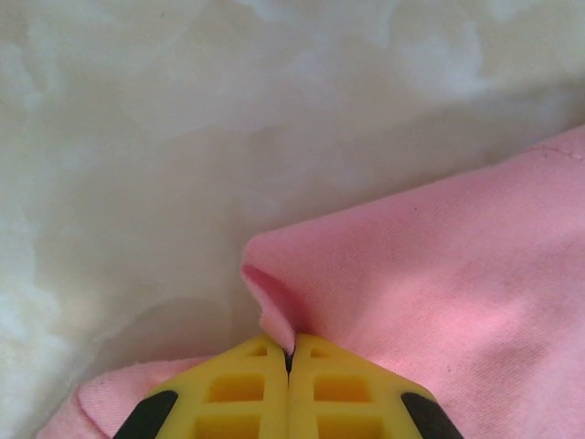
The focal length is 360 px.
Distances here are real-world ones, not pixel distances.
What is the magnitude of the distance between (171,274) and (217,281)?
1.2 cm

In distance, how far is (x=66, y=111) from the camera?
0.270 ft

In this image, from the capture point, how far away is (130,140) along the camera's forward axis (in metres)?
0.084

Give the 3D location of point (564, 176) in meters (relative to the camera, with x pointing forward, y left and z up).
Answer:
(0.083, -0.065, 0.011)

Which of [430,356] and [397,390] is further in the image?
[430,356]

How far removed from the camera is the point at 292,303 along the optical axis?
0.292 feet

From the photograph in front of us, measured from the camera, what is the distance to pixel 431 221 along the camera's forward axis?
8.5 centimetres

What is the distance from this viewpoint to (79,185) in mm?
86

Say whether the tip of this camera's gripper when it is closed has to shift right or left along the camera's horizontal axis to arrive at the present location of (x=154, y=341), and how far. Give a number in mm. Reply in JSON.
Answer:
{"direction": "left", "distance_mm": 36}

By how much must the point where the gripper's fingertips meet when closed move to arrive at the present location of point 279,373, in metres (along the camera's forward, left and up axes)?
(-0.023, 0.002, 0.004)

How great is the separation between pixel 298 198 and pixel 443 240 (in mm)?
36

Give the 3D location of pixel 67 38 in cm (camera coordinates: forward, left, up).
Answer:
(7.9, 4.9, 4.1)

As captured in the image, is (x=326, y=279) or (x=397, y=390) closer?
(x=397, y=390)

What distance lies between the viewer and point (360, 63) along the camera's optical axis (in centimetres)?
8.2

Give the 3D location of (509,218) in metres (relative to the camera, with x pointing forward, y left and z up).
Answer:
(0.085, -0.053, 0.001)

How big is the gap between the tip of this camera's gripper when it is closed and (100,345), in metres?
0.050

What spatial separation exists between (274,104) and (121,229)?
1.89 inches

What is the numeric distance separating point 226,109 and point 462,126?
5.6 centimetres

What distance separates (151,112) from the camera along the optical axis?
83 mm

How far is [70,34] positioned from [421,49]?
0.079 metres

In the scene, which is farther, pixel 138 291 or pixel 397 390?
pixel 138 291

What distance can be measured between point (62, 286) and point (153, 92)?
54 millimetres

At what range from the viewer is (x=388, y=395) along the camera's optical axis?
6.3 centimetres

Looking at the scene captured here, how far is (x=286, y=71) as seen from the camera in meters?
0.082
